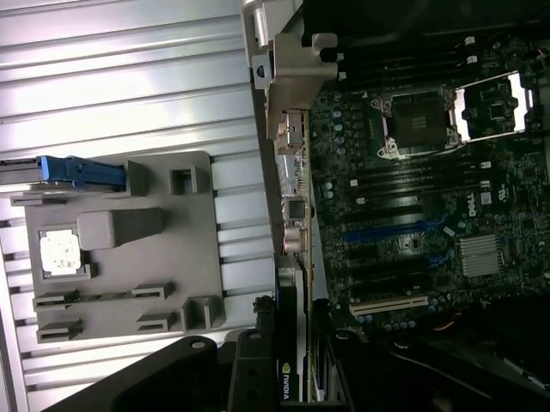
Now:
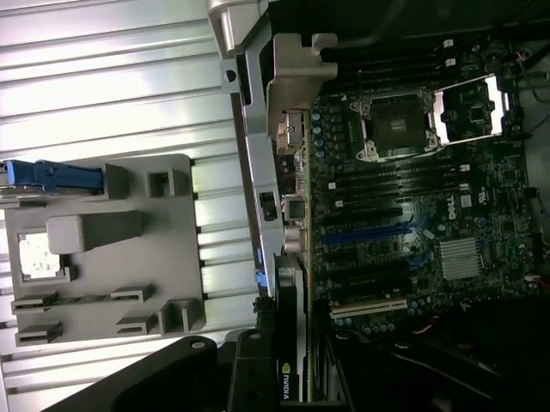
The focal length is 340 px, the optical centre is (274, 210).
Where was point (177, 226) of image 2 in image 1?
[197, 223]
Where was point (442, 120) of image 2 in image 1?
[463, 117]
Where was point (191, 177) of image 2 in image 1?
[211, 174]
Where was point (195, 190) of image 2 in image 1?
[215, 187]
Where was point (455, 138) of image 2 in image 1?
[476, 135]
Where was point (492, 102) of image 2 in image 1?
[515, 99]
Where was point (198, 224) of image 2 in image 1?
[218, 221]
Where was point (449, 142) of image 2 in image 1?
[470, 139]
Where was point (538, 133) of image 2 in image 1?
out of view
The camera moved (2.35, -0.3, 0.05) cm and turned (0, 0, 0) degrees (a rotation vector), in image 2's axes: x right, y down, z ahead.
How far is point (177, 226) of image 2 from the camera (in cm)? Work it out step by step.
Match in image 1: (197, 223)
Lens distortion: small
Corrected for the turn = (197, 223) rotated by (0, 0, 0) degrees = (197, 223)
Shift in x = 197 - 177 = 20 px
Pixels from centre = 197 - 274 = -77 px
Depth = (focal length × move right - pixels from centre × move ahead) / shift = (340 × 2.35 - (-77) × 0.05) / 20 = (799 - (-3.85)) / 20 = 802.85 / 20 = 40.1 cm
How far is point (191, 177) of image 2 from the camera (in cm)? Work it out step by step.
Match in image 1: (211, 174)
Lens distortion: small
Corrected for the turn = (211, 174) rotated by (0, 0, 0) degrees = (211, 174)
Shift in x = 211 - 191 = 20 px
Pixels from centre = 211 - 274 = -63 px
Depth = (focal length × move right - pixels from centre × move ahead) / shift = (340 × 2.35 - (-63) × 0.05) / 20 = (799 - (-3.15)) / 20 = 802.15 / 20 = 40.1 cm
